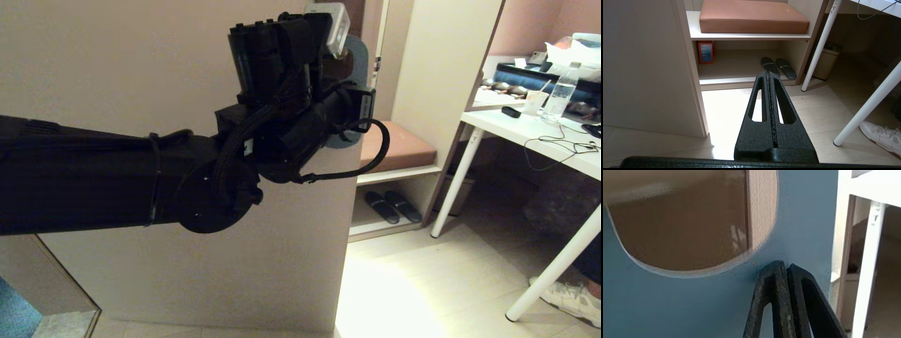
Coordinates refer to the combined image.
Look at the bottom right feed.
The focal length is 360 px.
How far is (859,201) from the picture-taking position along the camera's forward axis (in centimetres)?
104.8

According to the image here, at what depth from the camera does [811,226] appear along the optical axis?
0.433ft

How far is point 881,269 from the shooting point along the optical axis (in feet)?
6.329

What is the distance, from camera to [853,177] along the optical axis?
993 millimetres

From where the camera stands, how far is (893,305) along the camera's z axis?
5.447 feet

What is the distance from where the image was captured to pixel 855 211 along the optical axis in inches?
41.88

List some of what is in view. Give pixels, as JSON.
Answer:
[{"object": "dark brown backplate", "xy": [686, 233]}, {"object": "sign", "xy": [663, 334]}]
